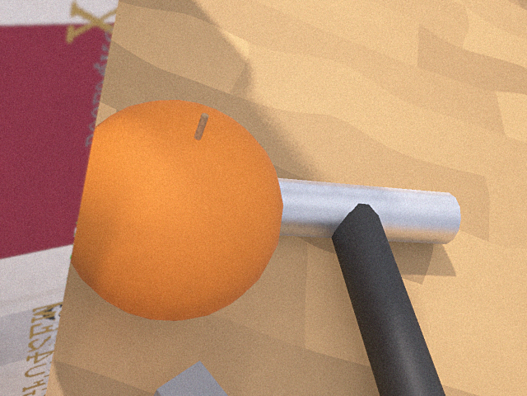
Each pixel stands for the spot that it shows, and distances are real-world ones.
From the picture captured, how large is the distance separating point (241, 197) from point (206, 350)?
7.4cm

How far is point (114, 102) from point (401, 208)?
0.154m

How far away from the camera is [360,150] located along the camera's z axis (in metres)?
0.373

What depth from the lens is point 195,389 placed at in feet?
0.735

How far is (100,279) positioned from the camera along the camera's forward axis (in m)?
0.220

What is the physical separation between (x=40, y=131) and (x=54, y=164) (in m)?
0.010

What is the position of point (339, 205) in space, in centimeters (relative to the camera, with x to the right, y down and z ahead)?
(3.5, 0.4, 30.0)

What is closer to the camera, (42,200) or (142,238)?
(42,200)

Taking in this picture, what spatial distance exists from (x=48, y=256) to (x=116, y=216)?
5.8 centimetres

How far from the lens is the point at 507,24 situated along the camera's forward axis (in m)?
0.552

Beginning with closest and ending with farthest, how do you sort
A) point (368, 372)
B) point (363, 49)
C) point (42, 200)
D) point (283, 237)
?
point (42, 200), point (368, 372), point (283, 237), point (363, 49)

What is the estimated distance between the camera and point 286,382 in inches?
10.22

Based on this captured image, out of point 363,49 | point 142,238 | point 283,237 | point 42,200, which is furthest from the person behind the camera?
point 363,49

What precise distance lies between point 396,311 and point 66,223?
16.4 centimetres

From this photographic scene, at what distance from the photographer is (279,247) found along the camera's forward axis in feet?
1.002

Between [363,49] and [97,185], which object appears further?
[363,49]

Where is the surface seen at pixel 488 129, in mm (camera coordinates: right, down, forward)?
(149, -45, 432)

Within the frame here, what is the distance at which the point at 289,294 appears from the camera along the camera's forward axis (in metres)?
0.289

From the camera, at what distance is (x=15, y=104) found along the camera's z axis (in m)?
0.112

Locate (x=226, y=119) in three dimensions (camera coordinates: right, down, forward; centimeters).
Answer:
(-1.3, -2.9, 23.9)

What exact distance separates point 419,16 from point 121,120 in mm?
350

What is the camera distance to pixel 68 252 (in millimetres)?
153
